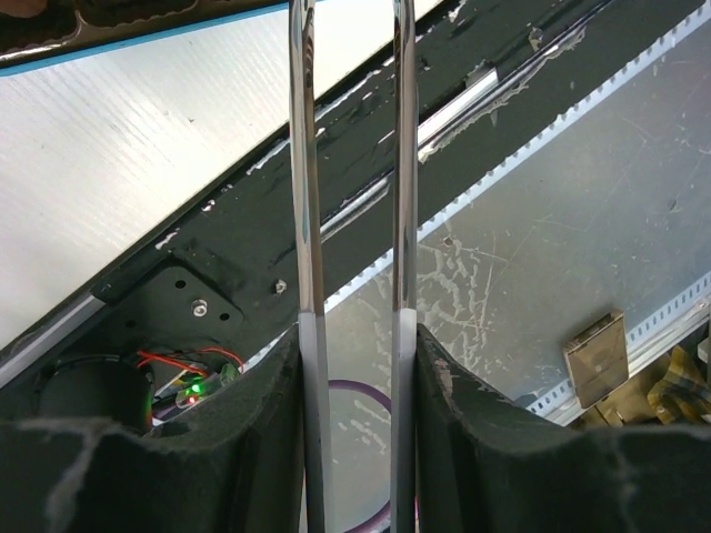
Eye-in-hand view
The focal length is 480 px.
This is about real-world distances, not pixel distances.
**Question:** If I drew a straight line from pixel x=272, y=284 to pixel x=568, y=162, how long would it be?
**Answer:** 0.245 m

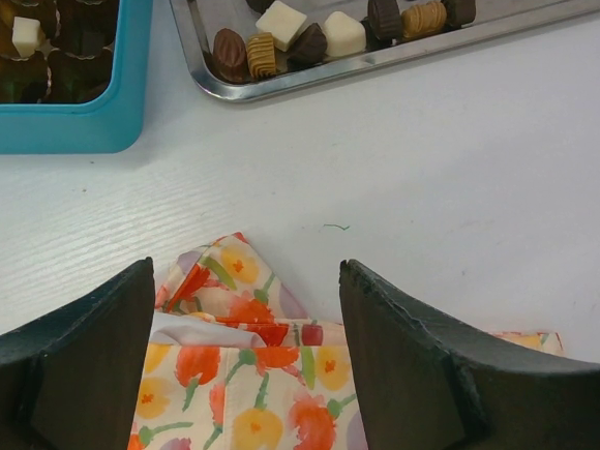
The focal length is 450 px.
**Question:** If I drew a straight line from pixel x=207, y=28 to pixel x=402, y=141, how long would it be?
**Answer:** 0.167 m

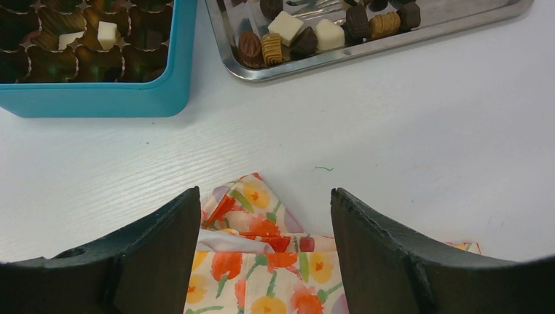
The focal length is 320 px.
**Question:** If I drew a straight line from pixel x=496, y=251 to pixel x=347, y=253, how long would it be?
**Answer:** 0.234 m

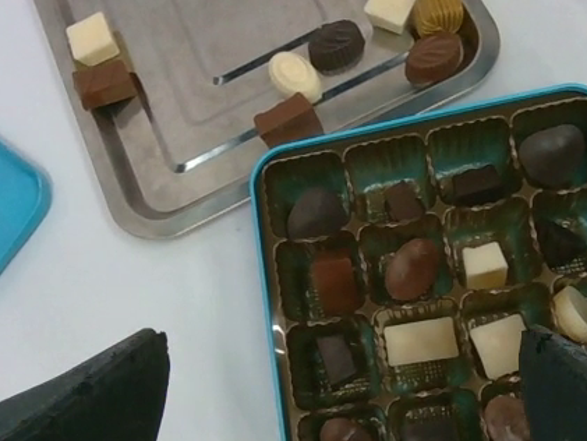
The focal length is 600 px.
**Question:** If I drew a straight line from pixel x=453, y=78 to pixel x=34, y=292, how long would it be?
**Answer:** 0.287 m

